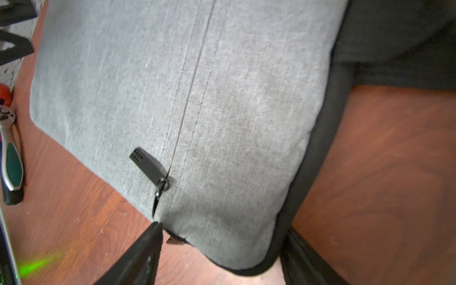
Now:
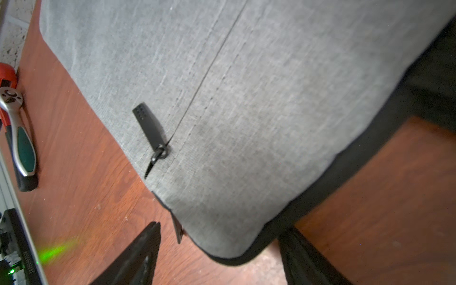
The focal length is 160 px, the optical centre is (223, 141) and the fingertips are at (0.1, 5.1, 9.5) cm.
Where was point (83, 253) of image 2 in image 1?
[60, 266]
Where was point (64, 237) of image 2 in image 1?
[45, 250]
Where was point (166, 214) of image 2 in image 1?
[137, 227]
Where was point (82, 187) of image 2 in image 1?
[64, 202]
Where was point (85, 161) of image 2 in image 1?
[68, 177]
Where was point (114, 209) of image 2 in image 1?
[91, 223]
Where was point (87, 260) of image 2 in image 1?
[64, 273]
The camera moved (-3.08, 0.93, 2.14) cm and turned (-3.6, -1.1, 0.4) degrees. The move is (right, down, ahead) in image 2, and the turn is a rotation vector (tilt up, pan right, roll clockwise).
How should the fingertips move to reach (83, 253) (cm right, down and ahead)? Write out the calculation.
Match in image 1: (60, 266)
Lens distortion: small
Corrected for the turn = (60, 266) rotated by (3.6, 1.1, -0.4) degrees = (74, 250)
Disparity in x = 74 - 83 = -9 px, too small to triangulate
Depth by eye ≈ 19.2 cm
Right of the camera ≈ -16.9 cm
Down from the camera ≈ 12.6 cm
From the fingertips = (right, down, depth) - fingertips = (-16.9, 12.6, 19.2) - (0.1, 5.1, 9.5) = (-17.0, 7.5, 9.7) cm
If I closed now, would that point be between the fingertips? no
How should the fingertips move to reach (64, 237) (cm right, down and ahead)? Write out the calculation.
Match in image 1: (45, 250)
Lens distortion: small
Corrected for the turn = (45, 250) rotated by (3.6, 1.1, -0.4) degrees = (59, 235)
Disparity in x = 59 - 64 = -5 px, too small to triangulate
Depth by eye ≈ 21.0 cm
Right of the camera ≈ -20.9 cm
Down from the camera ≈ 11.8 cm
From the fingertips = (right, down, depth) - fingertips = (-20.9, 11.8, 21.0) - (0.1, 5.1, 9.5) = (-21.0, 6.7, 11.5) cm
If I closed now, would that point be between the fingertips? no
